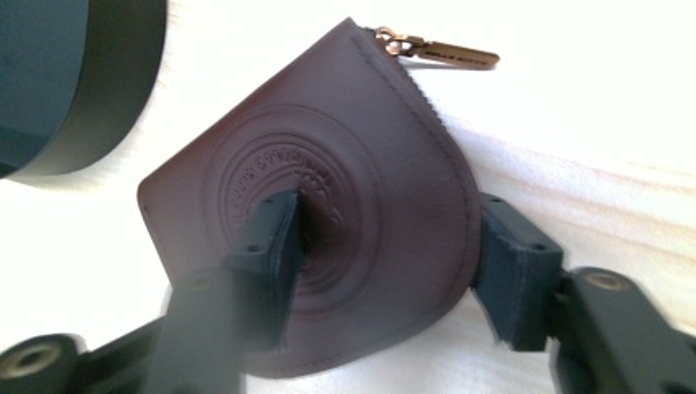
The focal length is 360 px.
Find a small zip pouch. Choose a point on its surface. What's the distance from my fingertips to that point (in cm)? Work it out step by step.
Where the fingertips would meet: pixel (375, 217), depth ≈ 11.2 cm
Small zip pouch: pixel (334, 135), depth ≈ 9.9 cm
Ahead = object depth - fingertip depth = 9.9 - 11.2 = -1.3 cm
Right of the fingertips ≈ -1.3 cm
Down from the fingertips ≈ -2.4 cm
Total distance = √(ahead² + right² + down²) = √((-1.3)² + (-1.3)² + (-2.4)²) = 3.0 cm
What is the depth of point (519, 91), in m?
0.110
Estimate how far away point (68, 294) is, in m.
0.178
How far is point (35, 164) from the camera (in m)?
0.134
